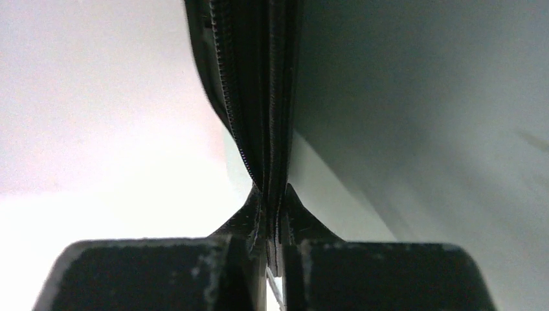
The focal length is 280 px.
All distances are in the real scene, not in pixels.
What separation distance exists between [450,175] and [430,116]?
0.019 metres

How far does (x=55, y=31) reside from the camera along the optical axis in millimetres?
235

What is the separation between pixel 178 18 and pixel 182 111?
12.2cm

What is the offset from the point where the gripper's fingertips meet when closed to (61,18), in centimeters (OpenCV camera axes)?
(-17.9, -13.2, 8.0)

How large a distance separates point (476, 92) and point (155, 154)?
0.402 metres

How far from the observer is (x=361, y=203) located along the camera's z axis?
13.2 cm

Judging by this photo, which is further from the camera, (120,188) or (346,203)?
(120,188)

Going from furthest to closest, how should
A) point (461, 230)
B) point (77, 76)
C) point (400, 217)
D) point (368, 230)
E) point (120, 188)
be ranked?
point (120, 188), point (77, 76), point (368, 230), point (400, 217), point (461, 230)

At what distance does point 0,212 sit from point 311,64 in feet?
1.486

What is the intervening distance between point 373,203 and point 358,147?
0.027 m

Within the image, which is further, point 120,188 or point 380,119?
point 120,188

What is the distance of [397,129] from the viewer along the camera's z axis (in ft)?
0.318

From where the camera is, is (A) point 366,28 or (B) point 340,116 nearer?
(A) point 366,28

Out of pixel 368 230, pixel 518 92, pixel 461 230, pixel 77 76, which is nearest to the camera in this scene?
pixel 518 92

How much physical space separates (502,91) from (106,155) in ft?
1.336

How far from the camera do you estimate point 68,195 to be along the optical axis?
1.274 feet

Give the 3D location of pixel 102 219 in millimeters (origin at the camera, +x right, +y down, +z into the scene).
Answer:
(-295, 106, 467)

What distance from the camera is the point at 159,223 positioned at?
56.2cm

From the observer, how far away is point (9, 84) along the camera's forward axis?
0.250 m

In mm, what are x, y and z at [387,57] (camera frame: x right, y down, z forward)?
(36, -32, 90)

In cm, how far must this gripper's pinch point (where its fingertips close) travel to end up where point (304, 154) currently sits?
3.4

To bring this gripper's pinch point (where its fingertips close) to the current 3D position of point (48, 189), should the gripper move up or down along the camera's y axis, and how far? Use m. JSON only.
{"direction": "down", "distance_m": 0.026}

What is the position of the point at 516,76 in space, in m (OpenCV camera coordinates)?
(0.053, -0.018, 0.061)

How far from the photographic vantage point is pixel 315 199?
0.179 m

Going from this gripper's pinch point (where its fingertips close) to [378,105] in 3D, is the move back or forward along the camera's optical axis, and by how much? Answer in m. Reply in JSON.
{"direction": "back", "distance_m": 0.048}

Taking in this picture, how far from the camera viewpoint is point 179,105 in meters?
0.354

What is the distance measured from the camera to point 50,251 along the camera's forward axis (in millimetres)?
470
